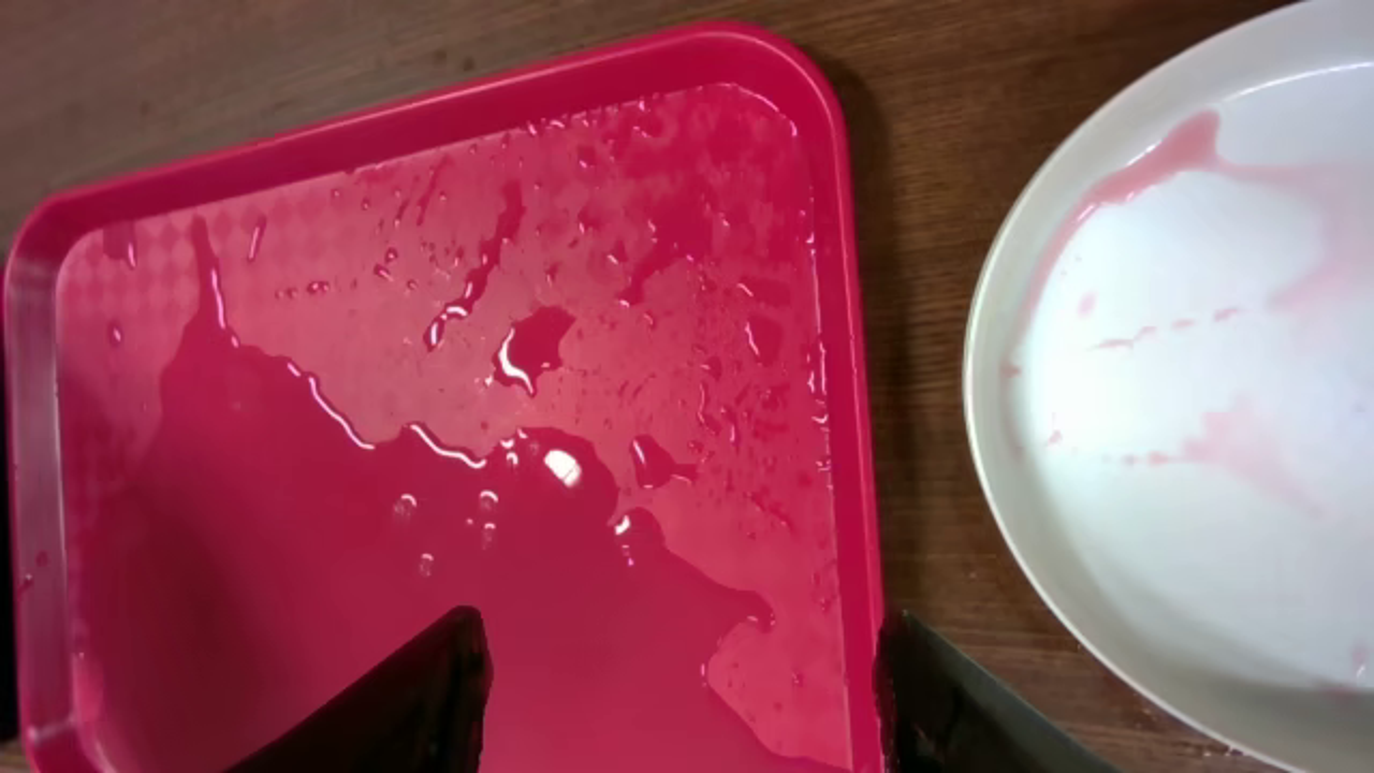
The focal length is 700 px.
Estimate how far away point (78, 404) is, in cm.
34.1
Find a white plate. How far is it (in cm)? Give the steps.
Position in the image: (1203, 409)
Opposite edges: (1167, 61), (1167, 711)
Size in pixels = 711 - 61 = 650 px
Physical size ≈ 17.1 cm
Depth = focal length * physical size / size in pixels = 700 * 17.1 / 650 = 18.4 cm
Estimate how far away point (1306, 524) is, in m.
0.183
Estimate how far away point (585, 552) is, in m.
0.252
